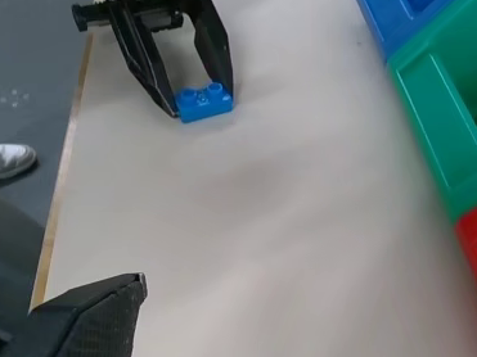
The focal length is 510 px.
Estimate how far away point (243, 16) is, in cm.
38.2
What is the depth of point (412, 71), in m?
0.273
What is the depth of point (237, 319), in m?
0.226
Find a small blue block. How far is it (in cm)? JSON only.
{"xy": [197, 105], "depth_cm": 29.4}
